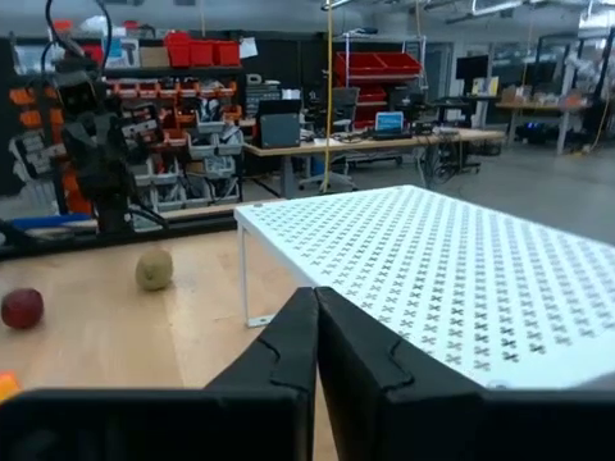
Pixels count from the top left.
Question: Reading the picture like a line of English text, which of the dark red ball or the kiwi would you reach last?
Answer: the kiwi

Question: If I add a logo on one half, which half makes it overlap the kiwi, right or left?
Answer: left

